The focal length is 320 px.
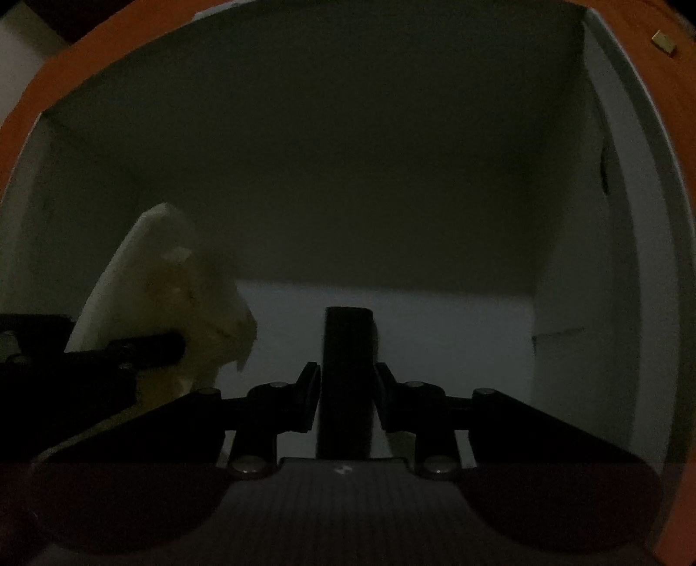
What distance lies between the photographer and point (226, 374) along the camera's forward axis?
20.6cm

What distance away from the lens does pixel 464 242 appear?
191 mm

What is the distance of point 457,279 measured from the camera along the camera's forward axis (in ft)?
0.62

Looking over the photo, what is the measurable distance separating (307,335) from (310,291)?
0.092ft

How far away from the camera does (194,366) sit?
0.651 feet

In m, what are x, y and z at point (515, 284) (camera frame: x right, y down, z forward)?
(0.099, -0.007, 0.182)

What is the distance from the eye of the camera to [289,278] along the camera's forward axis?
8.18 inches

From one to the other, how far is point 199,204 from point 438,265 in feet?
0.61

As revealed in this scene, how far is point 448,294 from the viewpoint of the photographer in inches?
7.43

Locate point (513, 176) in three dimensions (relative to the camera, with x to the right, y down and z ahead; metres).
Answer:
(0.109, -0.082, 0.192)

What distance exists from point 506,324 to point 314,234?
0.13 metres

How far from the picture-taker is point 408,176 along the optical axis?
0.672 feet

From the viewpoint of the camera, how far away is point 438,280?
0.19 m

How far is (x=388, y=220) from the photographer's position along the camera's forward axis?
0.20 m

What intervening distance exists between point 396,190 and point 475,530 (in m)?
0.20

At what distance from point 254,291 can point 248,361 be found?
47 millimetres

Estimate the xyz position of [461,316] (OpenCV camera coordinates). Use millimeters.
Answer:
(64, 12, 186)

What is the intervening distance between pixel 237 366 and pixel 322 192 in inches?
5.18
